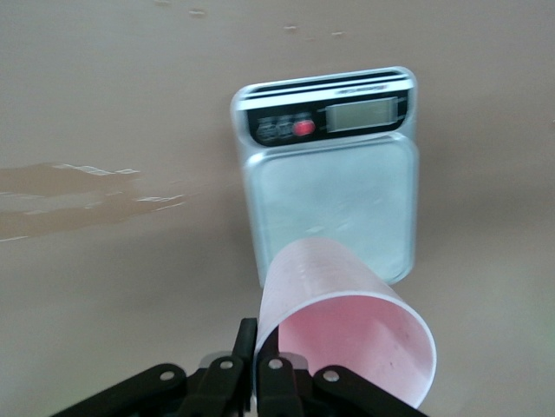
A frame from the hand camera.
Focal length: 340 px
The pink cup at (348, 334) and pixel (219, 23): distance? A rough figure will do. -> about 0.24 m
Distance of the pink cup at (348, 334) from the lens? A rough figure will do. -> about 0.19 m
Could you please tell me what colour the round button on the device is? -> Red, or pinkish red.
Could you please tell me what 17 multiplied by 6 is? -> 17 multiplied by 6 is 102.
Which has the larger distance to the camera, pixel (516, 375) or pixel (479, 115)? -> pixel (516, 375)
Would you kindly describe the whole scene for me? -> A black gripper is holding an open cup by its rim over a plain, light brownish surface. Beyond the cup lies a flat device with a small display and a pale platform, which looks like a digital scale. There is an irregular patch on the surface to the left.
